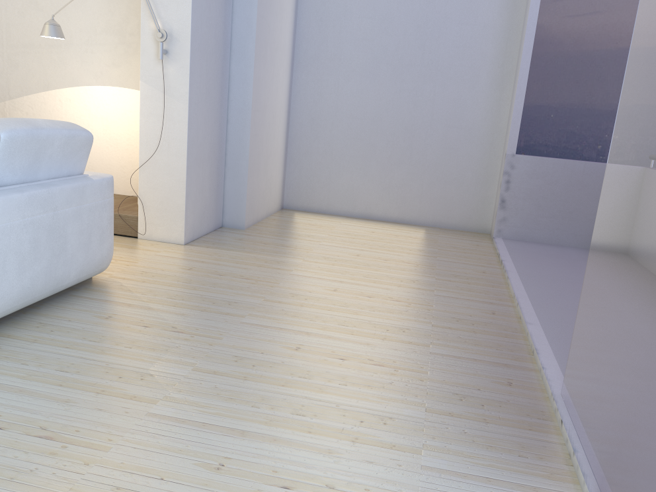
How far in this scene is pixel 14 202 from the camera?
2.40 m

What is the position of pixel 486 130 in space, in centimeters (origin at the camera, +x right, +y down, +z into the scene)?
(144, -105, 535)

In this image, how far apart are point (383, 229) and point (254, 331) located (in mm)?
2802

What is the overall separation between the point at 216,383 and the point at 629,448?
4.47 feet

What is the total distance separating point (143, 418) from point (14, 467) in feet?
1.30

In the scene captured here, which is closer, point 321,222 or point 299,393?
point 299,393

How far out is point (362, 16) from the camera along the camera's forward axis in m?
5.36

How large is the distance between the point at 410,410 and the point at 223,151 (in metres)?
3.05

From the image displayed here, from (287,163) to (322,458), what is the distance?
4.29 meters

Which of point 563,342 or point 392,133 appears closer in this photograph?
point 563,342

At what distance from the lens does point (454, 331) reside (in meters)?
2.92

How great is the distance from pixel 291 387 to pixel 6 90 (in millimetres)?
4150

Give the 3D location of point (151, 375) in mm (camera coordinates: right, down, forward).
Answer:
(-659, 484, 2182)

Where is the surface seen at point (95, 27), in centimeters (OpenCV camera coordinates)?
(-183, -173, 464)

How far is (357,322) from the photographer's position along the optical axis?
292 centimetres

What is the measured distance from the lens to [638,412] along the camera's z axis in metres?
1.47

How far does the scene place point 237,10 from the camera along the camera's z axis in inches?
174

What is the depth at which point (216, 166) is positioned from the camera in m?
4.51

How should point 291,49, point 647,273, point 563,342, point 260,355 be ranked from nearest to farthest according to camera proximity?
point 647,273 → point 260,355 → point 563,342 → point 291,49

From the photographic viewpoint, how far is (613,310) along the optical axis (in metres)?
1.77

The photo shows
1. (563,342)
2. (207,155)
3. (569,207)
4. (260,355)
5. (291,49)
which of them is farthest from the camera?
(291,49)

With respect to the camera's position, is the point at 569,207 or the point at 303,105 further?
the point at 303,105

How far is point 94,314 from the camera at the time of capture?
2.72 m
